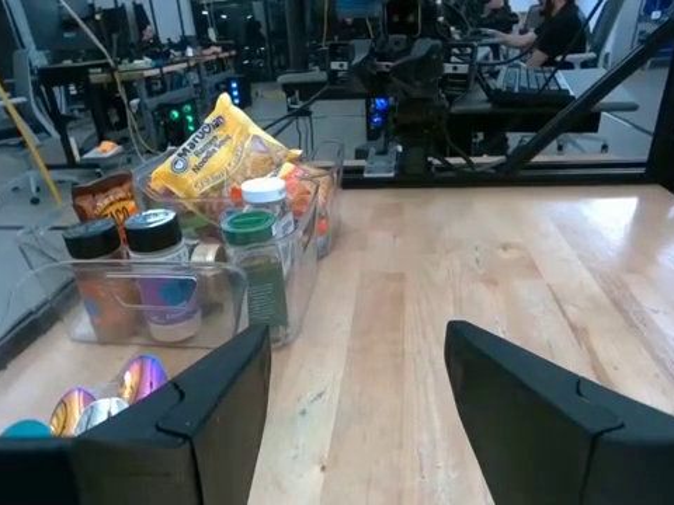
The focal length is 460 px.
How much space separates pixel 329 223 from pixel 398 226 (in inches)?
4.38

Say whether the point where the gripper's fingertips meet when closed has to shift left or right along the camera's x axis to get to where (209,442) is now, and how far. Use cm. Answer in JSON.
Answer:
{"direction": "left", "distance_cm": 2.2}

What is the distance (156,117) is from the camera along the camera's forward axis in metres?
4.463

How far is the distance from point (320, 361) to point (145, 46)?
5127mm

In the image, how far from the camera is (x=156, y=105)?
14.493 feet

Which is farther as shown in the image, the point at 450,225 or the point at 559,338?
the point at 450,225

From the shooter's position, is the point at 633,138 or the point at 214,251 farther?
the point at 633,138

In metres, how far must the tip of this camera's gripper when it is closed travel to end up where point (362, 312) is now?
0.330

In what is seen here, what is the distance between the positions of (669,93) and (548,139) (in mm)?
161

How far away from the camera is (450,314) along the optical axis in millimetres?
425

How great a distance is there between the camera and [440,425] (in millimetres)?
307

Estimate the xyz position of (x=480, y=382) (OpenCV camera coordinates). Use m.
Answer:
(0.027, 0.025, 0.088)

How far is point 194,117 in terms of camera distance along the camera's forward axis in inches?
188.27

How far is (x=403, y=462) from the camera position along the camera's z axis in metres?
0.283

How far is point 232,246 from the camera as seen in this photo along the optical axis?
352 millimetres

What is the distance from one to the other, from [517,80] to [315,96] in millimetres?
456

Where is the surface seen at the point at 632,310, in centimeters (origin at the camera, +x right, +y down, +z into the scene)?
(26.3, 5.2, 41.6)

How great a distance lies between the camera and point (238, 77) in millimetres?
5250

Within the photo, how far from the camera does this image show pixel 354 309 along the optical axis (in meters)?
0.440

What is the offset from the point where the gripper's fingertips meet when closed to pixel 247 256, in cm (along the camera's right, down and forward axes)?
(-7.4, -1.7, 24.3)

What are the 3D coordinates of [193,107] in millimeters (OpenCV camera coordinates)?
(-1532, -1543, 4752)

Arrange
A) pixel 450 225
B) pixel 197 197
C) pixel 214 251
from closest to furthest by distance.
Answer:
pixel 214 251
pixel 197 197
pixel 450 225

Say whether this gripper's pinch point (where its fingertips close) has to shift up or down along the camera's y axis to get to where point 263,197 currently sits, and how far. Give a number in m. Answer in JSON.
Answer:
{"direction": "up", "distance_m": 0.073}

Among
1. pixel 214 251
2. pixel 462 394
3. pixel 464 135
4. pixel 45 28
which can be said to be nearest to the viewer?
pixel 462 394

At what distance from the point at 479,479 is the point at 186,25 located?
218.38 inches

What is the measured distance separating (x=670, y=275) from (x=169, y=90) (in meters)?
5.098
